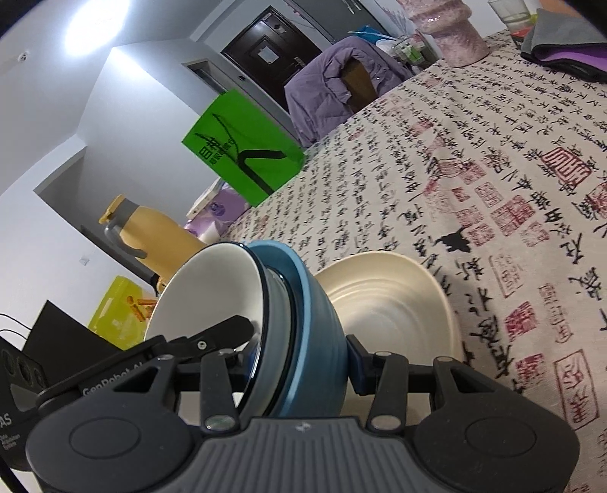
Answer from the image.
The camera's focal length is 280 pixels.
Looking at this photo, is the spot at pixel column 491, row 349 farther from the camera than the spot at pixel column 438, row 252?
no
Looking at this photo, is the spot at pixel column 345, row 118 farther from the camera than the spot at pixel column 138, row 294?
yes
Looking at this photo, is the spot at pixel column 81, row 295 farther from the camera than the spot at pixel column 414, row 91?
yes
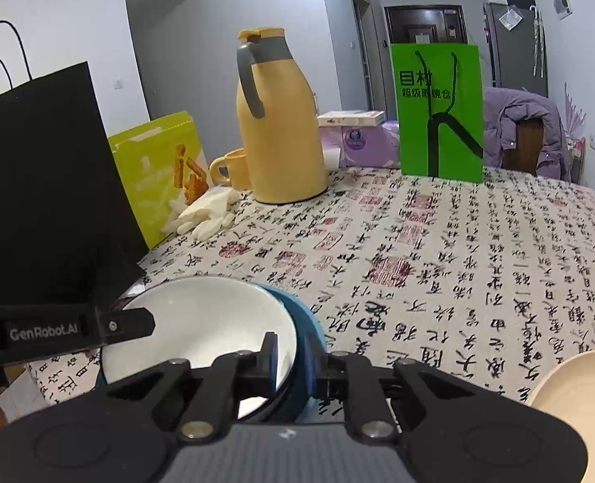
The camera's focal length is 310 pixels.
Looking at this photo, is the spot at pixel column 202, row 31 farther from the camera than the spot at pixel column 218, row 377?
yes
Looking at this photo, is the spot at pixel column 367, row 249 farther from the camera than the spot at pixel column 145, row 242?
no
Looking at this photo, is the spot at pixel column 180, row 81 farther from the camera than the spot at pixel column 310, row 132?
yes
